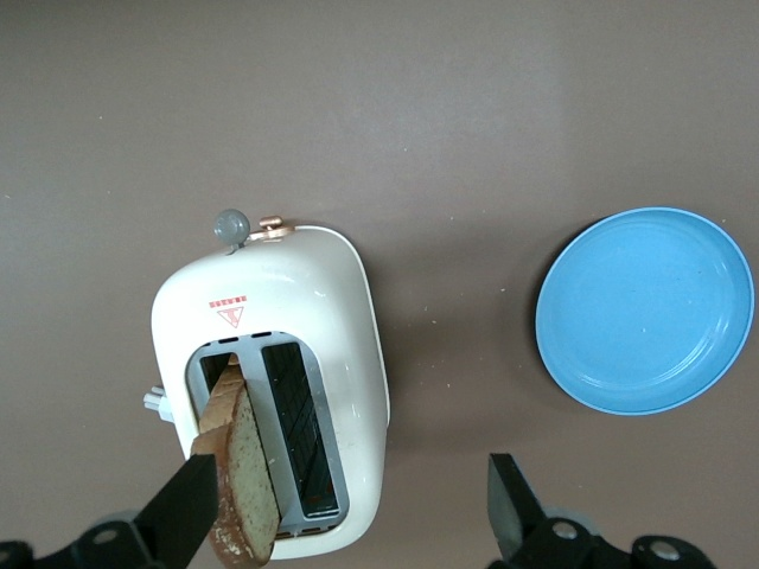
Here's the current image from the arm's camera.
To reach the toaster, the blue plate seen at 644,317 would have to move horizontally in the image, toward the left.
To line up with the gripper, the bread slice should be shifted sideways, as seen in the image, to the right.
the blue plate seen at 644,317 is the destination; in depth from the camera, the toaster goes farther
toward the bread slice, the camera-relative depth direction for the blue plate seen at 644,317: closer
